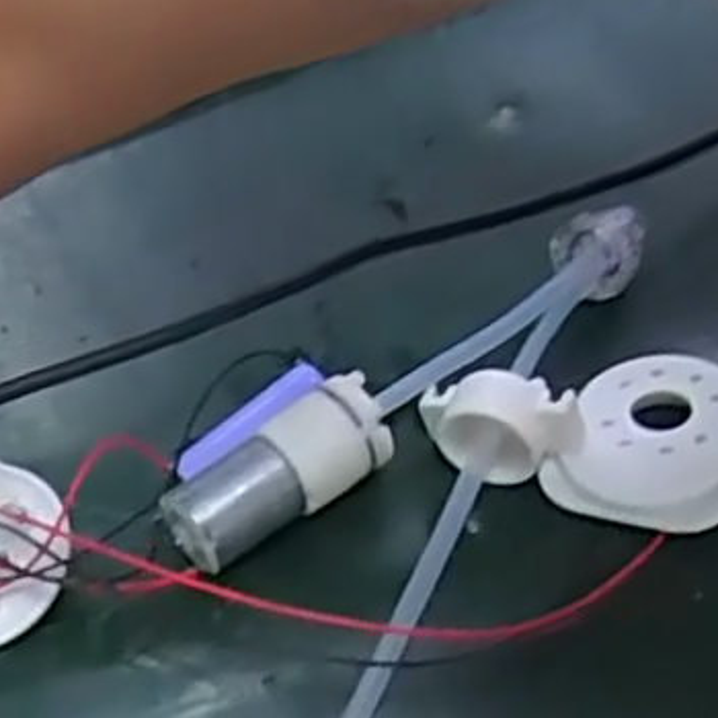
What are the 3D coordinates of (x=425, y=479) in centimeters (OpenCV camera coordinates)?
(1.8, 3.2, 33.8)

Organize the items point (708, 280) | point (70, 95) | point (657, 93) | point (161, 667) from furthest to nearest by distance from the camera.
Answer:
point (657, 93) → point (708, 280) → point (161, 667) → point (70, 95)

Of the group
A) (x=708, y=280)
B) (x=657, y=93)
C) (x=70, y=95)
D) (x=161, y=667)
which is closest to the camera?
(x=70, y=95)

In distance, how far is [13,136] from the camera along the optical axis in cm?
27.2

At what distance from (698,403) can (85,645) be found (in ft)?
0.556

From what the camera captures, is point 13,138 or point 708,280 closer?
point 13,138

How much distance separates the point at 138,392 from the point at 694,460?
152mm

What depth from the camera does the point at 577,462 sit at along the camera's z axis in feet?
1.073

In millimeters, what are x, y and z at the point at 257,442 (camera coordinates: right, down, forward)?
(-26, 21, 323)

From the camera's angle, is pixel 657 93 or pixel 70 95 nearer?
pixel 70 95

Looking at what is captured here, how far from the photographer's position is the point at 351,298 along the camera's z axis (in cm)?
37.1

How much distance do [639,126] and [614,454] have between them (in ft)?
0.512

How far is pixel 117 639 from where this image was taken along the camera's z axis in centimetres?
30.4

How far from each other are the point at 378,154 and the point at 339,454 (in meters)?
0.132

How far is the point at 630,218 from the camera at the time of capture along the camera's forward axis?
0.379m

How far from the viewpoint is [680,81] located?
444 mm

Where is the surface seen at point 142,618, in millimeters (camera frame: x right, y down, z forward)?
(-54, 65, 306)

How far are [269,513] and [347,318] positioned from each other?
0.078 meters

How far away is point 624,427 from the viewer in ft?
1.092

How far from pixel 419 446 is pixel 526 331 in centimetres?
4.4

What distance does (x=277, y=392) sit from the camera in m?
0.339

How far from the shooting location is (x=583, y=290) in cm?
36.6

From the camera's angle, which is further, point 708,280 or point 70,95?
point 708,280
